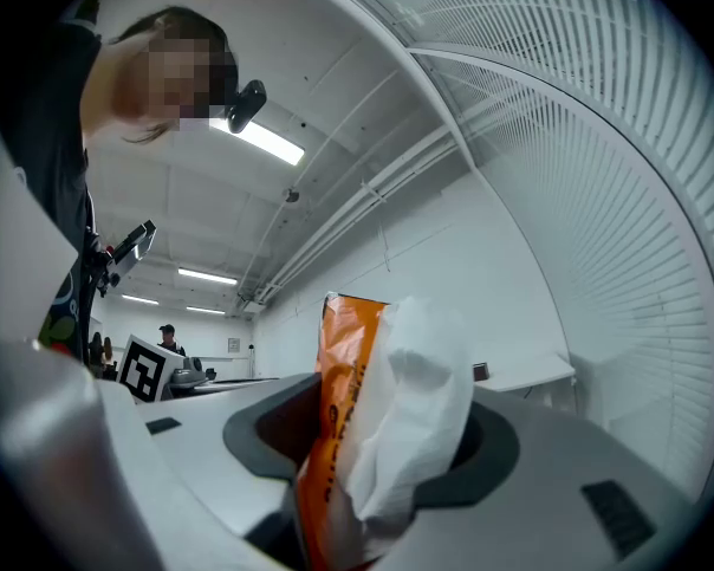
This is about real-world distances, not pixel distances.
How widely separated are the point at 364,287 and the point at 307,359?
2.012m

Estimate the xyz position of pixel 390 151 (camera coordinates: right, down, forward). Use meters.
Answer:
(0.436, -1.810, 2.063)

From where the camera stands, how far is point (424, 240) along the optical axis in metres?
1.827

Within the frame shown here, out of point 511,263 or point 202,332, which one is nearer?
point 511,263

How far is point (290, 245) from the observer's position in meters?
3.407

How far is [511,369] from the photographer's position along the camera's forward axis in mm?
1052

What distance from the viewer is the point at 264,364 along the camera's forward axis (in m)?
5.460

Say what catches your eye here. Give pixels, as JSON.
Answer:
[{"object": "person", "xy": [168, 335]}, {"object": "packet", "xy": [337, 434]}]

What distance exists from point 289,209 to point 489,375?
3762 mm

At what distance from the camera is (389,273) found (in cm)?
213.6

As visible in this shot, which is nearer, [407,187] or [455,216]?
[455,216]

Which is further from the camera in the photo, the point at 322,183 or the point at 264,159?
the point at 322,183

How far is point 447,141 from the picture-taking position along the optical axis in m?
1.299

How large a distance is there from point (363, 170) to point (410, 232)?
47.69 inches

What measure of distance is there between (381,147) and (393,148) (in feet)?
0.529

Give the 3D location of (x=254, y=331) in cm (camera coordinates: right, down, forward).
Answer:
(-415.8, 185.7, 663.4)

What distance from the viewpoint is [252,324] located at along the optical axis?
7.155 metres

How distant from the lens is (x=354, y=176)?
240.0 cm
